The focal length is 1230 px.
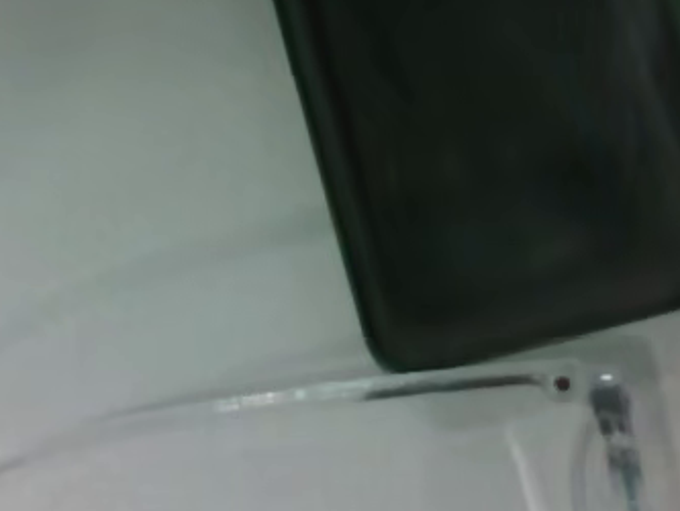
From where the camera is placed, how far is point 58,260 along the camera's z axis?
22.7 cm

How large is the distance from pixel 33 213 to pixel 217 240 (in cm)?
3.5

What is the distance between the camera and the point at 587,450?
22.2cm

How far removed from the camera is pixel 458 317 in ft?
0.684

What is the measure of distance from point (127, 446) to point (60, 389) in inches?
0.63

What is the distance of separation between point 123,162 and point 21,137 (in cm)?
2.0

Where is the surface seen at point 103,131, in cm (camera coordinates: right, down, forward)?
(-4.5, -2.3, 23.1)

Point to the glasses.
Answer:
(254, 403)

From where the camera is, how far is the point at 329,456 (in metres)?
0.222

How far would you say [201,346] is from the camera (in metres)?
0.225

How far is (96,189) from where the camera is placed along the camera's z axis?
229mm

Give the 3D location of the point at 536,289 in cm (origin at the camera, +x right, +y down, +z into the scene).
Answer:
(3.3, 0.6, 20.8)

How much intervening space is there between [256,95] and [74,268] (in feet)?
0.153

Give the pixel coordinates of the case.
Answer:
(497, 31)

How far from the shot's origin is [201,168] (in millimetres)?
230

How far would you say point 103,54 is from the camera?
233 millimetres
